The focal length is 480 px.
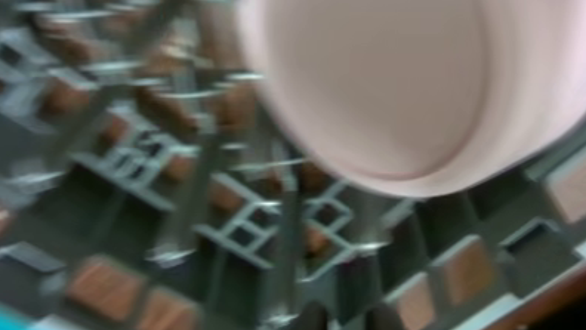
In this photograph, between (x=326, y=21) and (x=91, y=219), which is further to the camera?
(x=91, y=219)

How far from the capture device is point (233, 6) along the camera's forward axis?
219mm

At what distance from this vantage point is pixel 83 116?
0.195 metres

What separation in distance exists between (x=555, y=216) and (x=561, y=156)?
27mm

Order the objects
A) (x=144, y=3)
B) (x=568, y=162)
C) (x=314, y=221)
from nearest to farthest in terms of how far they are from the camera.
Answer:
1. (x=568, y=162)
2. (x=144, y=3)
3. (x=314, y=221)

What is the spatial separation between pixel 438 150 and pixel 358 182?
0.034 meters

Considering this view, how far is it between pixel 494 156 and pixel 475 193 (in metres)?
0.107

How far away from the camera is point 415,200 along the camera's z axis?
25.5 centimetres

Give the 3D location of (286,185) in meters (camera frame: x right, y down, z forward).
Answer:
(-0.003, 0.011, 0.259)

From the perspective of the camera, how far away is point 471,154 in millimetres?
122

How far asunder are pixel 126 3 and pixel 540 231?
20.1cm

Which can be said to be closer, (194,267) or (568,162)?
(568,162)

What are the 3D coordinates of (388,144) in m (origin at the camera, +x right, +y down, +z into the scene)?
(0.028, -0.006, 0.139)

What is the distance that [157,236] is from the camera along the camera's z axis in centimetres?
25.9

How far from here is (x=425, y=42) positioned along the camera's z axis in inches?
4.58

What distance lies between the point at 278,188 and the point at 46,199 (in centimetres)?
10.9

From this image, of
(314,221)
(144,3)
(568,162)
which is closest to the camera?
(568,162)

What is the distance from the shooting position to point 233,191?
271 millimetres

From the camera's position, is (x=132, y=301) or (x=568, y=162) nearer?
(x=568, y=162)

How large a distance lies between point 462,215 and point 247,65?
124 millimetres

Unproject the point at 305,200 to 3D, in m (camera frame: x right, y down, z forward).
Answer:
(0.007, 0.019, 0.260)

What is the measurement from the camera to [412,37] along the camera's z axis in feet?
0.388

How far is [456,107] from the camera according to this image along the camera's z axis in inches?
4.66
